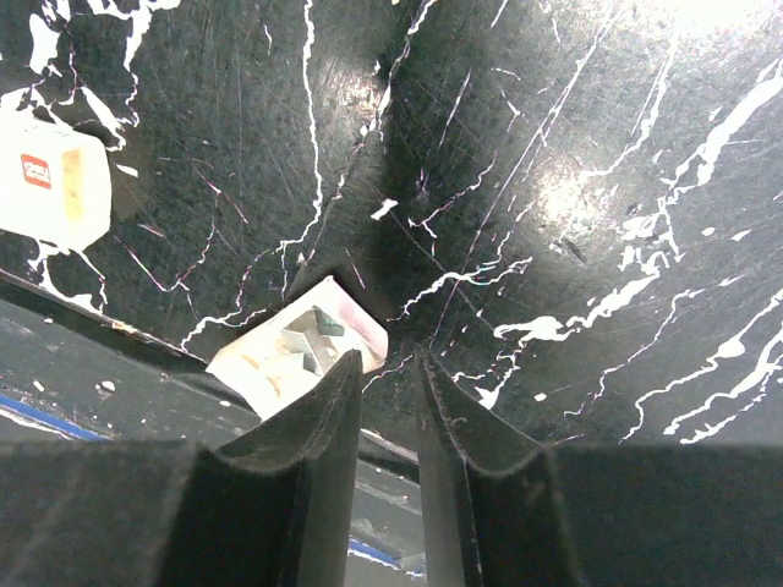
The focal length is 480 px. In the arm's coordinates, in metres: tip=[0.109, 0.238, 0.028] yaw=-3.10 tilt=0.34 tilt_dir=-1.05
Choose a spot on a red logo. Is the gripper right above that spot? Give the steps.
Red logo: pixel (37, 168)
Spot straight below the gripper: (393, 338)
Error right in the picture: about -0.092 m
Error up in the picture: about 0.058 m
Picture right, in the arm's axes = (cos(yaw), sin(yaw)) = (cos(-3.10), sin(-3.10)) = (-0.999, -0.042)
Picture up, in the arm's axes = (-sin(yaw), cos(yaw)) = (0.042, -0.999)
Move = error right * picture right + error up * picture up = -0.092 * (-0.999, -0.042) + 0.058 * (0.042, -0.999) = (0.094, -0.054) m
New position = tip + move = (0.109, 0.238) + (0.094, -0.054) = (0.203, 0.184) m
Distance to move = sqrt(0.094^2 + (-0.054)^2) = 0.108 m
Lined up (within 0.02 m)? 0.108 >= 0.02, so no
